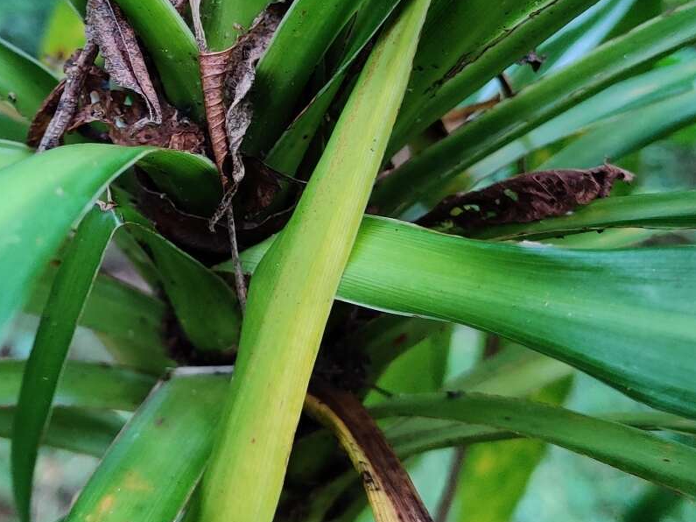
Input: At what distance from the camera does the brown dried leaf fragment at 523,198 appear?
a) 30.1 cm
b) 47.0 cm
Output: b
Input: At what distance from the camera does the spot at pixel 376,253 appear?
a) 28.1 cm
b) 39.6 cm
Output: b
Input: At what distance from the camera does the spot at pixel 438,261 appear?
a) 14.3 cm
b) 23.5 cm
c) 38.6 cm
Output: c
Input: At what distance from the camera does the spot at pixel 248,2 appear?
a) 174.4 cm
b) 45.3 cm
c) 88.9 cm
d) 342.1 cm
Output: b
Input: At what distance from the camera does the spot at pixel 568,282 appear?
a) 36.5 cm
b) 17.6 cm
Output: a
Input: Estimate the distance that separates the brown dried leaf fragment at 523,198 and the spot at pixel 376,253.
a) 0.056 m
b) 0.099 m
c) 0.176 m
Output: b
